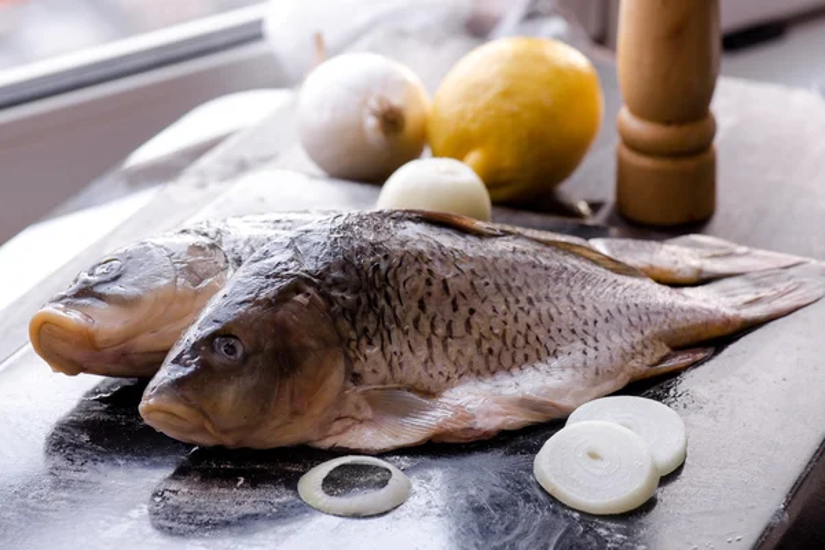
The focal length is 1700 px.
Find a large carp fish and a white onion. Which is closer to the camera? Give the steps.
Large carp fish: pixel (205, 260), depth ≈ 65.3 cm
White onion: pixel (362, 116), depth ≈ 79.4 cm
Compare the depths: 65.3 < 79.4
Closer: large carp fish
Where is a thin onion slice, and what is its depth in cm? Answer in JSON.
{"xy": [642, 425], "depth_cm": 61.0}
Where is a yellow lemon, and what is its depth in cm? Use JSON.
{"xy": [517, 114], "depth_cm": 76.5}
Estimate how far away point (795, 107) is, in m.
0.897
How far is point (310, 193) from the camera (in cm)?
79.4
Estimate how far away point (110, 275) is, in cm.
64.0
